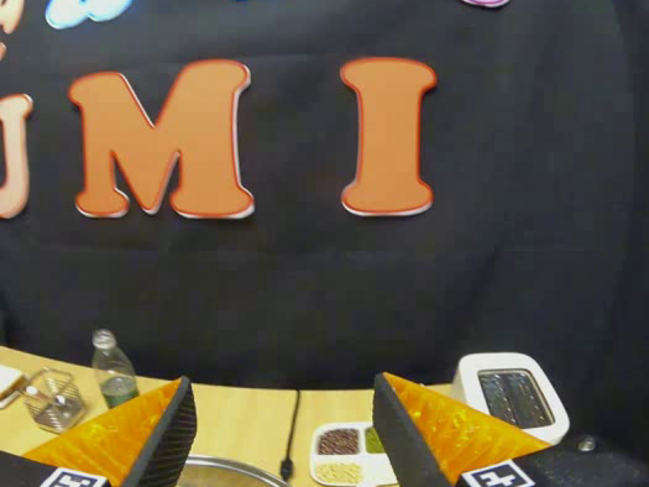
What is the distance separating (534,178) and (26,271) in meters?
1.100

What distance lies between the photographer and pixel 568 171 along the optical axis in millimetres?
687

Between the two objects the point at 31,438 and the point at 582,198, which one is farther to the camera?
the point at 582,198

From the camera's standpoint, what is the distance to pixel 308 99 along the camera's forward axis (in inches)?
24.86

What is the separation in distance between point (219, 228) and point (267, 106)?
0.257 metres

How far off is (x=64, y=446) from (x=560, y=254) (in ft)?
2.876

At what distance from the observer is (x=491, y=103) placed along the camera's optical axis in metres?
0.645

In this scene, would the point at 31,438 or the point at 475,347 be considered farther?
the point at 475,347

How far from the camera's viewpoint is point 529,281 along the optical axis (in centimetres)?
75.1

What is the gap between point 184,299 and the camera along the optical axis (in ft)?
2.374

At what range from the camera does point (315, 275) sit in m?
0.717

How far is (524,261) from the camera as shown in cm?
73.6

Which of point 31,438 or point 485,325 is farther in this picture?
point 485,325

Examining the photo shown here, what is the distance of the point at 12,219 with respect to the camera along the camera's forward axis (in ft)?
2.176

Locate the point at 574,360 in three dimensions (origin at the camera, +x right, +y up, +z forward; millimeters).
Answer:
(644, -348, 823)

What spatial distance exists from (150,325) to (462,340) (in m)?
0.650

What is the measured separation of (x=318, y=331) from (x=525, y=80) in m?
0.688

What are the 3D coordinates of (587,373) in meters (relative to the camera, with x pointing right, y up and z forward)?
(0.719, -0.411, 0.839)

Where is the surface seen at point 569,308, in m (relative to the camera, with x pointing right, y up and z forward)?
(0.569, -0.180, 0.777)

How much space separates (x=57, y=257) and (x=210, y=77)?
0.528 m

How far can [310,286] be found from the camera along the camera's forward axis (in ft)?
2.373
